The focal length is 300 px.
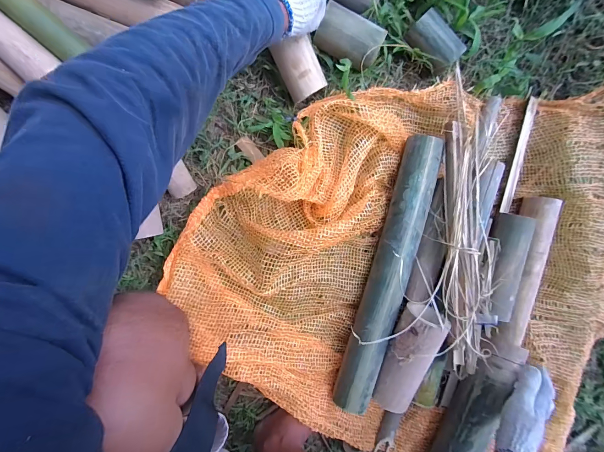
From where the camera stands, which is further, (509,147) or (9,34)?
(509,147)

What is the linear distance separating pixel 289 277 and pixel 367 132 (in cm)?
28.7

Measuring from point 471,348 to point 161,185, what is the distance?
0.52m

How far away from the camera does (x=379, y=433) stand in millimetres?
608

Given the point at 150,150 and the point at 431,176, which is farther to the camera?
the point at 431,176

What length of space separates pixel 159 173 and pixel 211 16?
0.16 meters

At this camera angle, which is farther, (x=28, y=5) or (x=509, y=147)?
(x=509, y=147)

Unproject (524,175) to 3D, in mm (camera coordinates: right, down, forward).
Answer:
(450, -102, 602)

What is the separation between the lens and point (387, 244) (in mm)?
529

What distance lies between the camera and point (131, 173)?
0.20 m

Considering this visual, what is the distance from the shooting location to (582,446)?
66.4 centimetres

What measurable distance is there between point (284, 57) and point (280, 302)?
416mm

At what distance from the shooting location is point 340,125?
0.53 metres

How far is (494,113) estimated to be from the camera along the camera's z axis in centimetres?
58.7

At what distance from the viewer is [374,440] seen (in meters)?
0.61

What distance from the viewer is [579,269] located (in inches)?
22.38

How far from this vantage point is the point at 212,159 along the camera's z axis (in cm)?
52.8

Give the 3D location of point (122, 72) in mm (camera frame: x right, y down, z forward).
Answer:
(-133, -114, 221)

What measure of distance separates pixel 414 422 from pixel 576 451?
395 millimetres

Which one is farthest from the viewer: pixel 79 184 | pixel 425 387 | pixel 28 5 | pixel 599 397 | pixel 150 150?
pixel 599 397

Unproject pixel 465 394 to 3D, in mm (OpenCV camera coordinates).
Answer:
(321, 331, 583)

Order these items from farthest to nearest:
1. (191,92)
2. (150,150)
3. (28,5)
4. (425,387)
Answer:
(425,387) > (28,5) > (191,92) > (150,150)

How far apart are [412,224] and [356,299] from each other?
176mm
